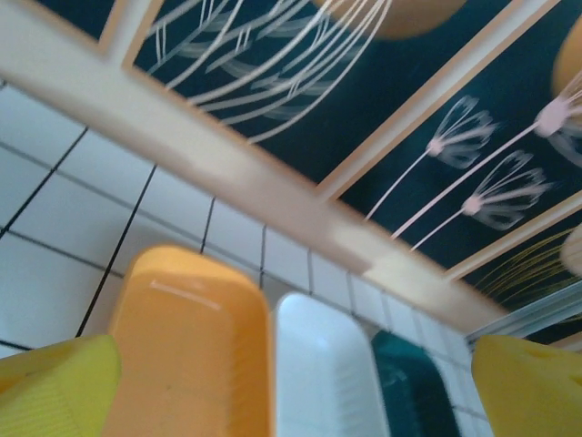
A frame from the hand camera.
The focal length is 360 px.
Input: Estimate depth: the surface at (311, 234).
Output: 64.6 centimetres.
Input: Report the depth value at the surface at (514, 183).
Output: 57.9 centimetres.
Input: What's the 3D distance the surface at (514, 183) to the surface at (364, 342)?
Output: 35.7 centimetres.
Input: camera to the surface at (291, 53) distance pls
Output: 43.8 centimetres.
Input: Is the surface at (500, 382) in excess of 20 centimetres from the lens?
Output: No.
